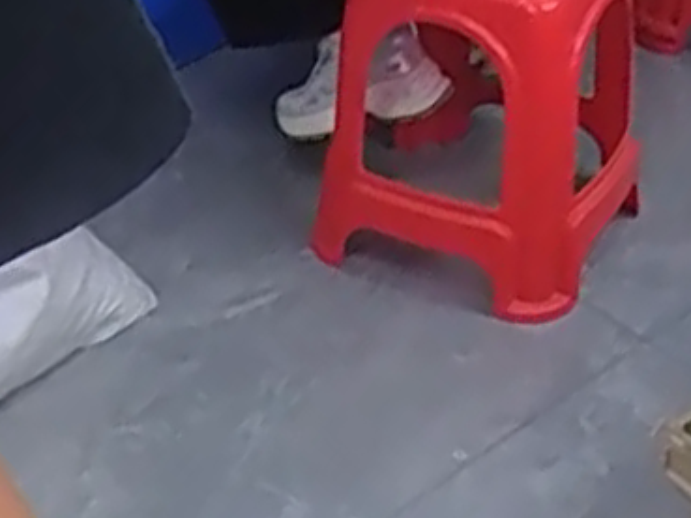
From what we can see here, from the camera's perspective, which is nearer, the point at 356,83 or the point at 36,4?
the point at 36,4

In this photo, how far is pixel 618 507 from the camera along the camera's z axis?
4.199ft

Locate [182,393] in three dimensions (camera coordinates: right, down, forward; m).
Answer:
(-0.189, 0.157, 1.468)

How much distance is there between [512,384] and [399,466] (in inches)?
6.66

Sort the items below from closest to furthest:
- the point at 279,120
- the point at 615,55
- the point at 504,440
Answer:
the point at 504,440 → the point at 615,55 → the point at 279,120

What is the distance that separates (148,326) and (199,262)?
0.16m

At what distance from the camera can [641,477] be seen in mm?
1309

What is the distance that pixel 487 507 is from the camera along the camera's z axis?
4.319 feet

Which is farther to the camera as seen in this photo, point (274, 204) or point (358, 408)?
point (274, 204)

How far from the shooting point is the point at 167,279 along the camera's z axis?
1.64 m

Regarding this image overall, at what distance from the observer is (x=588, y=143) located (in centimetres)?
169.7

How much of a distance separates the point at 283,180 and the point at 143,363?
1.174 ft

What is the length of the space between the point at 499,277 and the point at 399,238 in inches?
5.30

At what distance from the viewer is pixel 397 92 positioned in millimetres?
1636

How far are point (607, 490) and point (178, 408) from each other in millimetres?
493

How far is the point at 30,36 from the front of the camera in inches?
10.40

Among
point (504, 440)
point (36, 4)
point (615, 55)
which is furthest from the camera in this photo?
point (615, 55)

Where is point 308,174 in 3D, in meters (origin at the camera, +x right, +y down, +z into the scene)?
(-0.050, -0.114, 1.706)

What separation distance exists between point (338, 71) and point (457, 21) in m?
0.23

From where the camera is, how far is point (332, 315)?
61.99 inches

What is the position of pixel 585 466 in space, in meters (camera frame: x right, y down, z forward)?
(0.257, 0.223, 1.340)

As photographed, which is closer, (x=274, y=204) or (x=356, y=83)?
(x=356, y=83)

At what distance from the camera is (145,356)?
1536 mm
